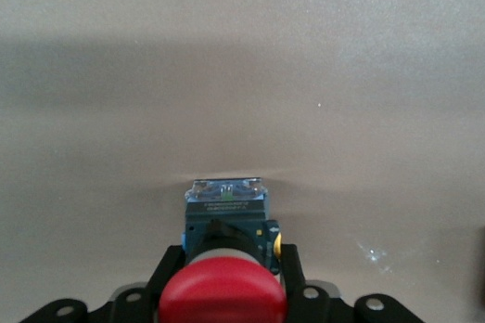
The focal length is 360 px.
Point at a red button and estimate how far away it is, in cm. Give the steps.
Location: (222, 302)
Opposite edges: (160, 302), (286, 302)
Size in pixels = 286 − 160 = 126 px
Real size ≈ 3.8 cm
Distance from the camera = focal length × real size / size in pixels = 360 × 3.8 / 126 = 10.9 cm
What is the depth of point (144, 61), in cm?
15.9
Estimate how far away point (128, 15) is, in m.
0.154
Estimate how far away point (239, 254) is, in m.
0.119
